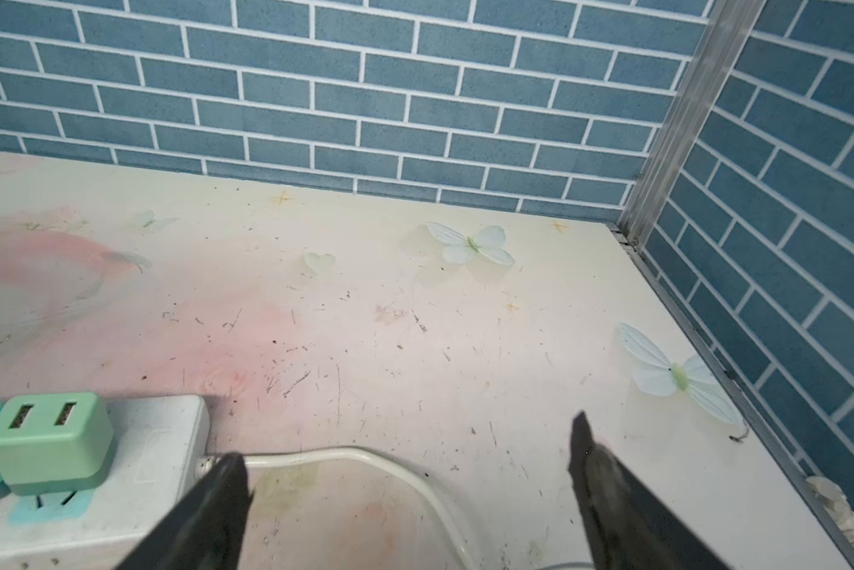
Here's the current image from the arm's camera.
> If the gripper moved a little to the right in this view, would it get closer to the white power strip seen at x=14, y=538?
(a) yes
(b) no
b
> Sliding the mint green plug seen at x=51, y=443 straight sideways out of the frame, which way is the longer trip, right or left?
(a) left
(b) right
b
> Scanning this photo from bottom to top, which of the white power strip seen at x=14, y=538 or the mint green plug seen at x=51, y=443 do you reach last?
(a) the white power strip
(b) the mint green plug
b
